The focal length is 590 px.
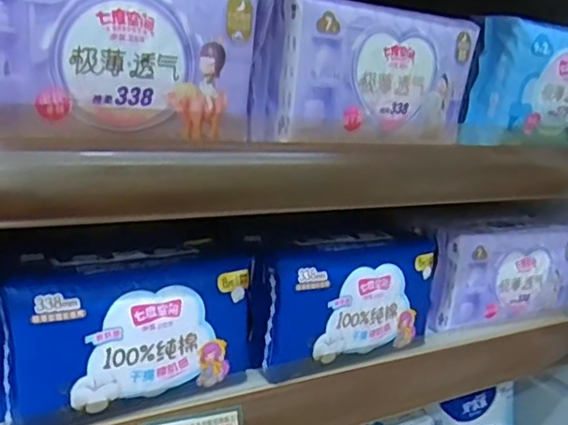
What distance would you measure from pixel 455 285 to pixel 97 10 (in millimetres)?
344

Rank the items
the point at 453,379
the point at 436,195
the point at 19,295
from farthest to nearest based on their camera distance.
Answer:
1. the point at 453,379
2. the point at 436,195
3. the point at 19,295

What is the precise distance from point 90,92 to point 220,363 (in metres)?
0.181

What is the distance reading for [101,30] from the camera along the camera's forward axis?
274 millimetres

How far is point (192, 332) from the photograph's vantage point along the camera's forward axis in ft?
1.149

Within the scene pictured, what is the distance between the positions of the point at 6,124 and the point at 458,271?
0.352 meters

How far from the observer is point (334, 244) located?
0.411 meters

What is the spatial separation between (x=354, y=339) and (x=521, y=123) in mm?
204

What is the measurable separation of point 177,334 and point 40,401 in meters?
0.079

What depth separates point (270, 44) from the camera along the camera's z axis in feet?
1.157

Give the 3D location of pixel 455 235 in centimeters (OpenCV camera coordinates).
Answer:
(13.9, 1.9, 47.9)

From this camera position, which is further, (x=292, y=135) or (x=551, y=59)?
(x=551, y=59)

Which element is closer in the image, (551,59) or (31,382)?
(31,382)

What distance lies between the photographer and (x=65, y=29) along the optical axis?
26.6 cm

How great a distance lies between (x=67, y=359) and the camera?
0.312 meters

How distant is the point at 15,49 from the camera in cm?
26.0

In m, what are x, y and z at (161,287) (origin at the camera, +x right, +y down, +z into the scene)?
(-0.070, 0.043, 0.338)

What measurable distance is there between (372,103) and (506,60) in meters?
0.126

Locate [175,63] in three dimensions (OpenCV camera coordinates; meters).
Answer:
(-0.053, -0.073, 0.295)

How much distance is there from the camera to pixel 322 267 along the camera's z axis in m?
0.388

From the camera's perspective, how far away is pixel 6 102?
26.4cm

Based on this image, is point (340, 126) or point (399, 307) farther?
point (399, 307)

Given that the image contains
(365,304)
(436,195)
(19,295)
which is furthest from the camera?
(436,195)
